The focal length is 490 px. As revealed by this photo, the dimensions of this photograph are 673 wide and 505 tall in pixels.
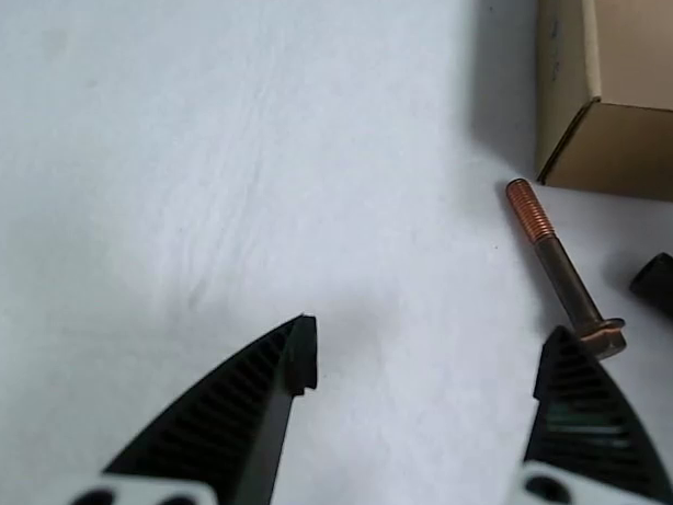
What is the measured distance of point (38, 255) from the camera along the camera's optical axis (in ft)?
0.667

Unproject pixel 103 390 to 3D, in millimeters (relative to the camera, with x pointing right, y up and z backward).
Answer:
(-83, -49, -178)

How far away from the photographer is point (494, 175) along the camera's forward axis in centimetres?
21.4

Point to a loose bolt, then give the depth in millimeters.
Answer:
(561, 268), 183 millimeters

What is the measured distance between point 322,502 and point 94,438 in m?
0.081

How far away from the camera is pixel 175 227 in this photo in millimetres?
207

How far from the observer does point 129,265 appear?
20.0 cm

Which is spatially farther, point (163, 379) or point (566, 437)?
point (163, 379)

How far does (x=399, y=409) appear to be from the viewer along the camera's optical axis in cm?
17.2

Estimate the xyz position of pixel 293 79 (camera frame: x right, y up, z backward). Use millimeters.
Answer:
(-21, 85, -243)

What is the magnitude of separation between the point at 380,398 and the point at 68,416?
110 millimetres

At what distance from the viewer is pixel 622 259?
0.194 metres

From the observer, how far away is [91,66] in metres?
0.251

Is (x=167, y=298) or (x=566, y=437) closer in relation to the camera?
(x=566, y=437)

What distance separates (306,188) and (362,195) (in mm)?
24

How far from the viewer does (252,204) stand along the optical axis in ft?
0.693

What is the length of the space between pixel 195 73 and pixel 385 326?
0.158 metres

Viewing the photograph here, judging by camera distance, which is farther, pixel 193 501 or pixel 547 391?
pixel 547 391
